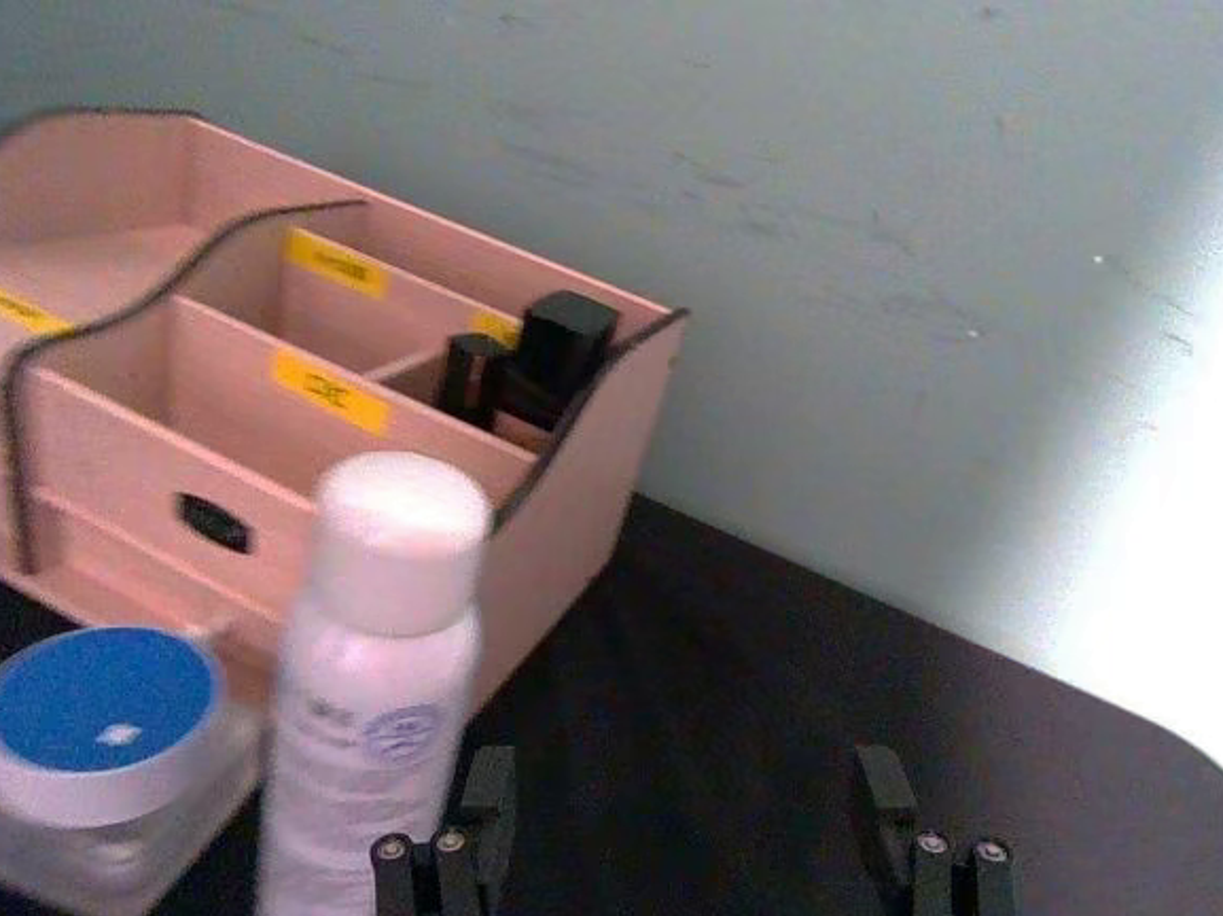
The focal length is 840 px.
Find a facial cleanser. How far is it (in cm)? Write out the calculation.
Position in the image: (371, 721)
Edges: (276, 698), (464, 733)
Size in the image = sqrt((464 - 276)^2 + (733 - 698)^2) = 191 px
True size ≈ 4.3 cm
Distance from the camera = focal length * true size / size in the image = 840 * 4.3 / 191 = 18.9 cm
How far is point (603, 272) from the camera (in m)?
0.470
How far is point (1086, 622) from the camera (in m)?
0.460
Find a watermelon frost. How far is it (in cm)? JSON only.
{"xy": [109, 732], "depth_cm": 20.8}
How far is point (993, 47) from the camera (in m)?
0.367
